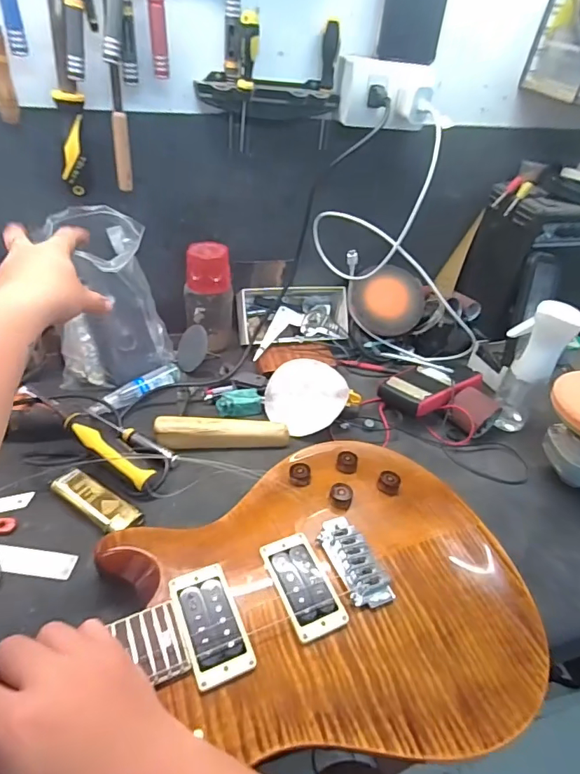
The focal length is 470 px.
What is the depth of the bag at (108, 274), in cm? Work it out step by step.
Opposite edges: (88, 205), (119, 387)
Actual size: about 25.3 cm
Size in pixels = sqrt((119 - 88)^2 + (387 - 205)^2) = 185 px
Distance from the camera = focal length * actual size / size in pixels = 470 * 25.3 / 185 = 64.3 cm
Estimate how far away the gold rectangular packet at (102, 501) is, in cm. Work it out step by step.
Opposite edges: (58, 477), (131, 526)
Actual size: about 9.6 cm
Size in pixels = sqrt((131 - 58)^2 + (526 - 477)^2) = 88 px
Distance from the camera = focal length * actual size / size in pixels = 470 * 9.6 / 88 = 51.3 cm
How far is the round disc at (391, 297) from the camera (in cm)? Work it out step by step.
Opposite edges: (347, 300), (425, 300)
Actual size: about 13.0 cm
Size in pixels = 425 - 347 = 78 px
Distance from the camera = focal length * actual size / size in pixels = 470 * 13.0 / 78 = 78.3 cm
